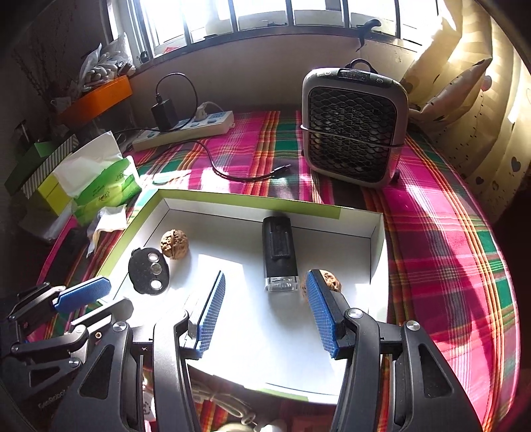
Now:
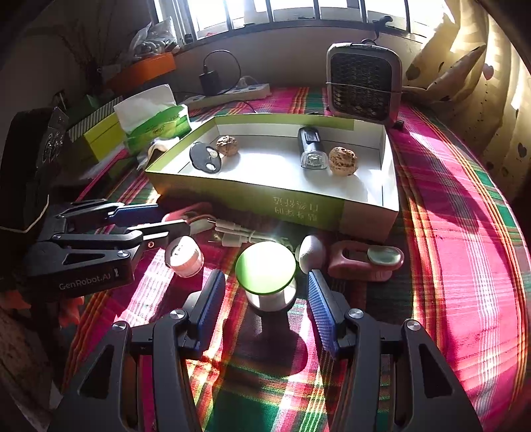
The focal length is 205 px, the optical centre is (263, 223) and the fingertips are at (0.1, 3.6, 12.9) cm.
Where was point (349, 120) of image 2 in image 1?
[334, 207]
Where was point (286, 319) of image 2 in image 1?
out of view
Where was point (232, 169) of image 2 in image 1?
[182, 286]
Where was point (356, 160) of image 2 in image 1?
[339, 283]
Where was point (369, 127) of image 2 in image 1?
[361, 216]
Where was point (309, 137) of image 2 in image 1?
[276, 248]
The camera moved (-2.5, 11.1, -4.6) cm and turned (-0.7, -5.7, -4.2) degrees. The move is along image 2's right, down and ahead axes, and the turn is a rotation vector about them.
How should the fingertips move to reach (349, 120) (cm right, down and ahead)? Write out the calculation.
Match in image 1: (334, 207)
Lens distortion: too large to triangulate
Depth: about 20.4 cm
Right of the camera: about 10.1 cm
Down from the camera: about -12.1 cm
Offset = (right, down, depth) - fingertips = (10.1, -12.1, 20.4) - (0.1, 3.6, 12.9) = (10.0, -15.7, 7.5) cm
Between the fingers? no
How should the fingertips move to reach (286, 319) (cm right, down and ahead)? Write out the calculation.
Match in image 1: out of view, so can't triangulate
Depth: about 11.5 cm
Right of the camera: about 1.4 cm
Down from the camera: about 5.9 cm
Offset = (right, down, depth) - fingertips = (1.4, 5.9, 11.5) - (0.1, 3.6, 12.9) = (1.3, 2.3, -1.4) cm
Between the fingers? maybe
